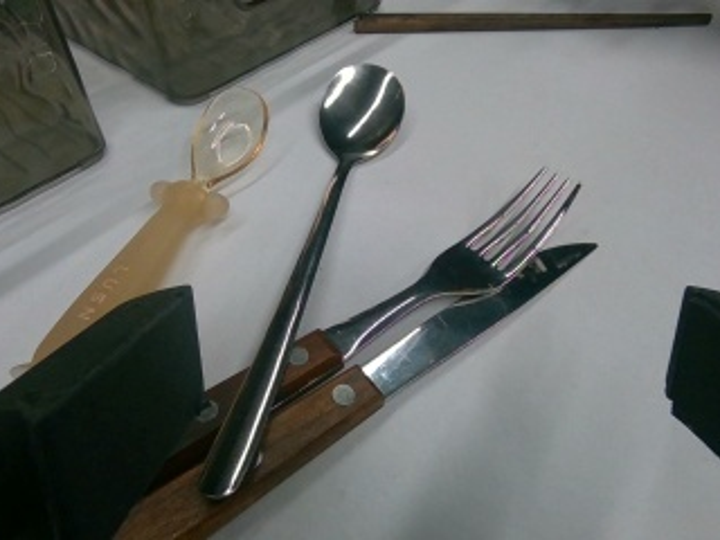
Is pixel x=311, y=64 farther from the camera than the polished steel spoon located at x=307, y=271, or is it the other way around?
Pixel x=311, y=64.
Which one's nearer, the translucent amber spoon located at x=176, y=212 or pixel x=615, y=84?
The translucent amber spoon located at x=176, y=212.
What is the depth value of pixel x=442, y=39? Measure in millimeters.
Roughly 277 millimeters.
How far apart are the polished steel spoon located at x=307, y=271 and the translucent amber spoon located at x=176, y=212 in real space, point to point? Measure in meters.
Roughly 0.049 meters.
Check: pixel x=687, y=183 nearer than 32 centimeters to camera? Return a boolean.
True
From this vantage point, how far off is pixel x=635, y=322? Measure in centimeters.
Roughly 16.2 centimeters.
